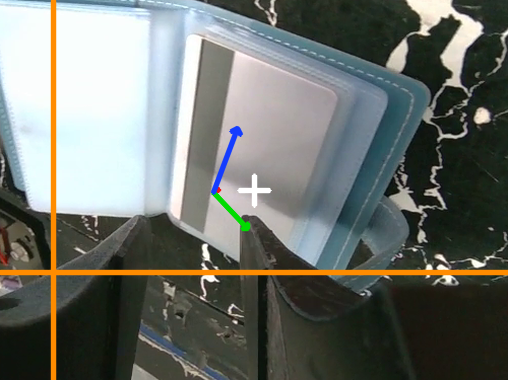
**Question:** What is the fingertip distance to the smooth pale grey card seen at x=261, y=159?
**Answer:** 33 mm

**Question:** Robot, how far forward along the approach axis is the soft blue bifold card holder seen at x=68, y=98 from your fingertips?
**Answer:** 42 mm

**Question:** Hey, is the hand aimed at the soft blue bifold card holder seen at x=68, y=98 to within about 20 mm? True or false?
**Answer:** False

